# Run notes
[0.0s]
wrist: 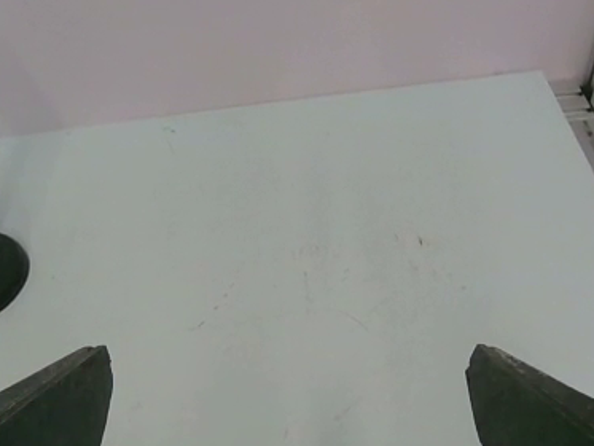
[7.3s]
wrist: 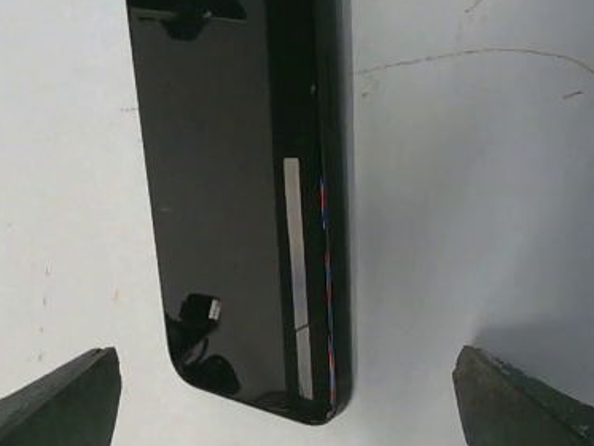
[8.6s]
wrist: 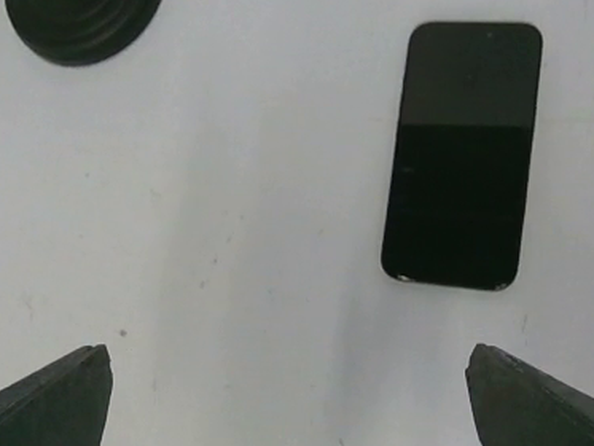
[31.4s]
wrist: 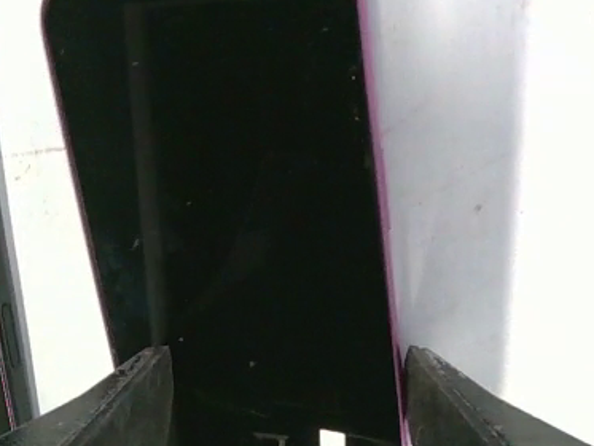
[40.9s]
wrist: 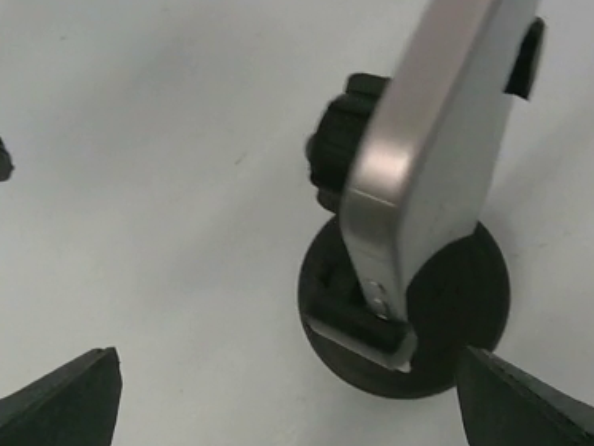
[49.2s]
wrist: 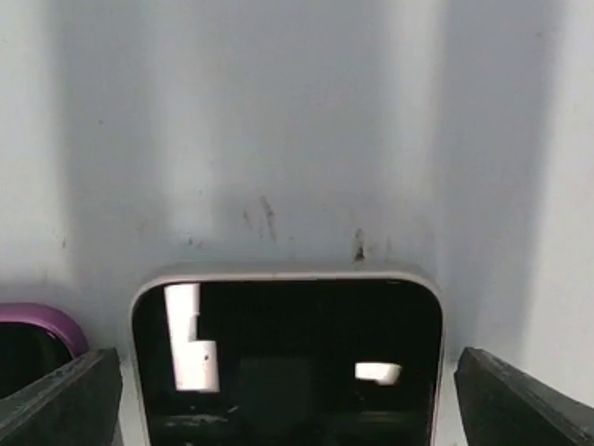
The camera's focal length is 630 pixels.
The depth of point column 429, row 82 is 12.9 centimeters.
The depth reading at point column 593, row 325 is 14.7 centimeters.
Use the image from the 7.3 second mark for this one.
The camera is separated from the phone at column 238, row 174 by 17.8 centimeters.
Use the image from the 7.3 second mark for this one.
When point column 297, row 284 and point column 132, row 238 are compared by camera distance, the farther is point column 132, row 238.
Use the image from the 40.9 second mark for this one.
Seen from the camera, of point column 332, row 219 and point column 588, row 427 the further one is point column 332, row 219.
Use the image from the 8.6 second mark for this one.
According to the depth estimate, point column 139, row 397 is 35.7 centimeters from the camera.
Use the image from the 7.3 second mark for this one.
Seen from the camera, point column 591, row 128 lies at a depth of 12.5 centimeters.
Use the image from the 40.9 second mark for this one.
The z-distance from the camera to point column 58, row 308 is 36.9 centimeters.
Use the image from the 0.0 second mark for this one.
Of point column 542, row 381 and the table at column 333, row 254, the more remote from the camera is the table at column 333, row 254.
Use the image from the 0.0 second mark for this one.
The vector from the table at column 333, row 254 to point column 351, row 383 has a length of 13.1 centimeters.
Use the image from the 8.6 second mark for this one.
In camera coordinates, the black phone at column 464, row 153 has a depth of 34.1 centimeters.
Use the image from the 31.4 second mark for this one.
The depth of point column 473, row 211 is 14.3 centimeters.
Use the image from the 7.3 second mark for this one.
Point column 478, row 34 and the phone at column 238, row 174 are 7.4 centimeters apart.
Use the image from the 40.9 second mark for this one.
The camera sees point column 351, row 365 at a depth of 32.3 centimeters.
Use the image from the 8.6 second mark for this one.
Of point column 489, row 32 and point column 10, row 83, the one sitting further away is point column 10, row 83.
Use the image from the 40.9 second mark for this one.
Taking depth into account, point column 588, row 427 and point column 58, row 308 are 33.6 centimeters apart.
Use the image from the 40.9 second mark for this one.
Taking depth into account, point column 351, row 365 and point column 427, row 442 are 5.6 centimeters apart.
